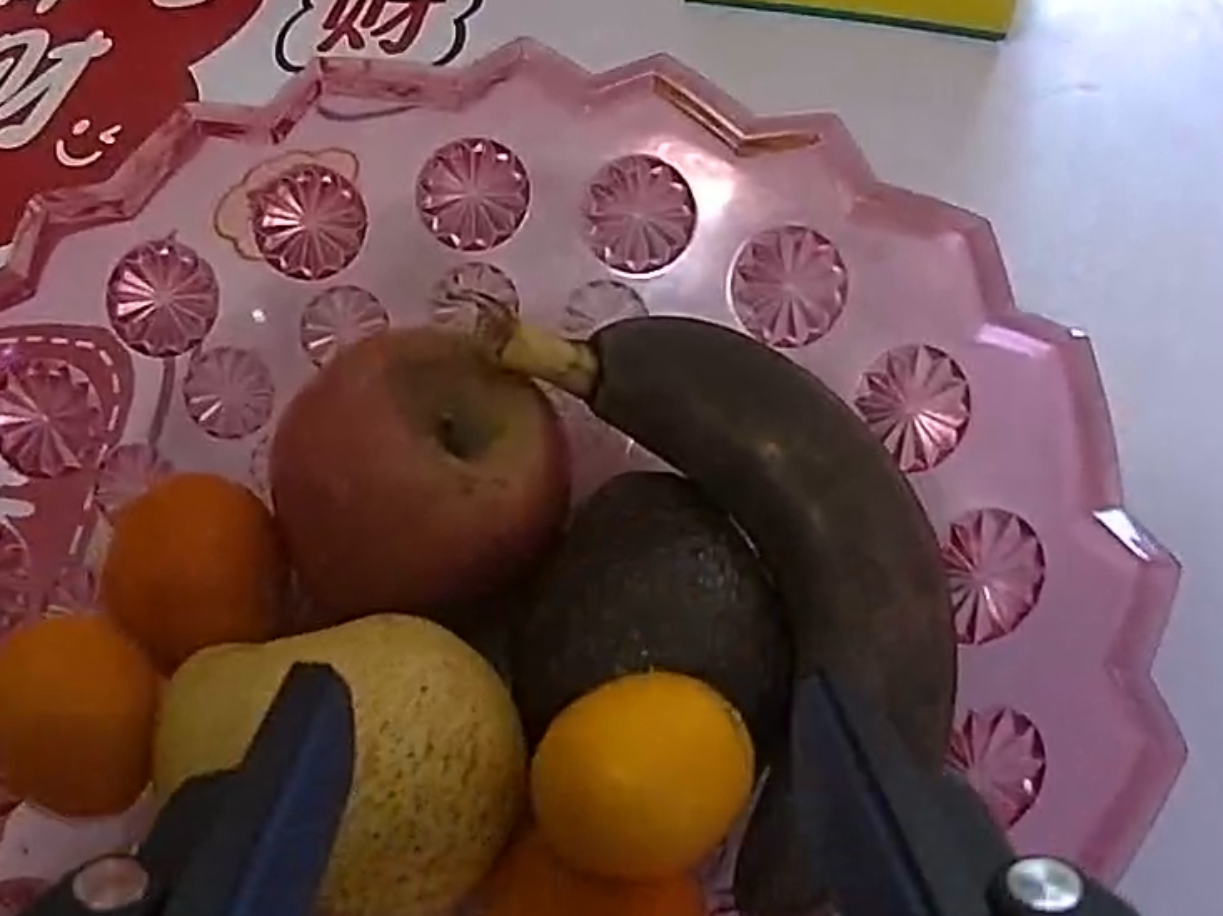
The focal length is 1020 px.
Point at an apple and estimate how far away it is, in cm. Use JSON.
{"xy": [416, 464], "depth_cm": 19.6}
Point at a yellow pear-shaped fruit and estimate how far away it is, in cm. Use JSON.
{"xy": [434, 803], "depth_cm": 15.3}
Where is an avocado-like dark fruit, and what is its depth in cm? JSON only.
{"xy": [648, 584], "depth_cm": 19.0}
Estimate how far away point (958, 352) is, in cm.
21.6
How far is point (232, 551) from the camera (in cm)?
19.8
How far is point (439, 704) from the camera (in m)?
0.16
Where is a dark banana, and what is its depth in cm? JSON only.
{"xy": [703, 396], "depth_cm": 21.1}
